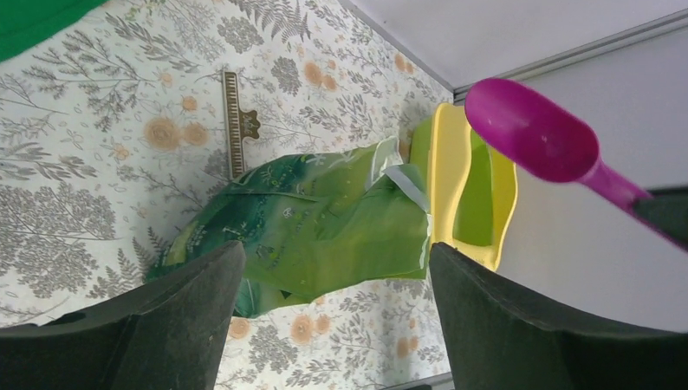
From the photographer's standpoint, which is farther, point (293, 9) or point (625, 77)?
point (625, 77)

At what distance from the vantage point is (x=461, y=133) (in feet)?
2.37

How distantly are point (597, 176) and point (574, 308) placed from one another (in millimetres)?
279

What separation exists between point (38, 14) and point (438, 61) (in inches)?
31.90

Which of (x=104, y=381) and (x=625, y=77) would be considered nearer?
(x=104, y=381)

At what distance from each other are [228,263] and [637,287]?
0.88 m

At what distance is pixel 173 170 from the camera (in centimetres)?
43.7

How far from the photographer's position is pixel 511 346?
7.8cm

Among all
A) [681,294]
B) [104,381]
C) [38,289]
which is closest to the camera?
[104,381]

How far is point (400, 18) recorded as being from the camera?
795mm

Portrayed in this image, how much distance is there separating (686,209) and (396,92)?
59.9 centimetres

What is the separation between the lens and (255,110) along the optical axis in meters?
0.51

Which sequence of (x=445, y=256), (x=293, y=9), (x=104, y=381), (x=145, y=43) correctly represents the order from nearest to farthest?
(x=104, y=381)
(x=445, y=256)
(x=145, y=43)
(x=293, y=9)

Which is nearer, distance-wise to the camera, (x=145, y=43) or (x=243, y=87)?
(x=145, y=43)

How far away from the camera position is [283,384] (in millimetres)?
506

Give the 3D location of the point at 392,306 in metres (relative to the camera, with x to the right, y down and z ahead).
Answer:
(0.093, 0.213, 0.708)

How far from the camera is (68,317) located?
0.08 metres

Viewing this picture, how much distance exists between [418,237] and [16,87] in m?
0.39

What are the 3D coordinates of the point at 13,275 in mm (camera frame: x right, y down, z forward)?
(-290, 70, 321)

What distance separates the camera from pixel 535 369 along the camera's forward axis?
0.226 ft

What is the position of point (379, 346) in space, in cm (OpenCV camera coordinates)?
(6.5, 27.2, 66.4)

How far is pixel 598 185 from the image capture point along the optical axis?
1.017 feet

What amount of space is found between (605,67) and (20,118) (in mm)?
1054
